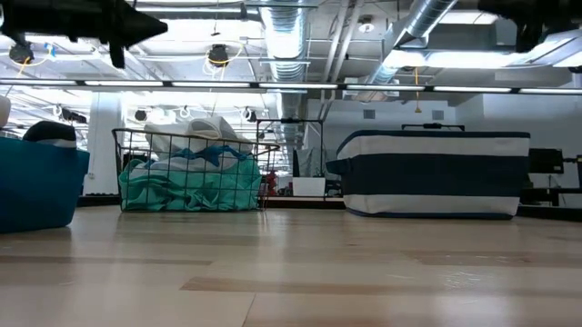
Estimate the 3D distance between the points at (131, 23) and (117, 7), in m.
0.026
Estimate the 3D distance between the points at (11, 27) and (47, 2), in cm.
6.1
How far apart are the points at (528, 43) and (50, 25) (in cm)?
75.1
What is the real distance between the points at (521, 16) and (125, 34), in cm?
62.7
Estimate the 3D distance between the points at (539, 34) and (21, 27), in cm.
79.5
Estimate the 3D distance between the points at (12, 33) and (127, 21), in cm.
15.2
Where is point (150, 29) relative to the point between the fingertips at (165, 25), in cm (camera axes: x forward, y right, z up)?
-1.8, -1.7, -1.5
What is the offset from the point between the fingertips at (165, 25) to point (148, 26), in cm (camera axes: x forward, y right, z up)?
-2.5, -1.7, -1.3
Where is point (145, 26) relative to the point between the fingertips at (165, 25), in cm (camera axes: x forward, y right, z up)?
-3.0, -2.1, -1.5
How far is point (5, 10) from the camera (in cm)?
42.0
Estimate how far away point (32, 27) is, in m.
0.440
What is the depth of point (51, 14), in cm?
43.6
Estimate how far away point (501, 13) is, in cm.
45.8
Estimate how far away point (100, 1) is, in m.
0.420
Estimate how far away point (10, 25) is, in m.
0.422
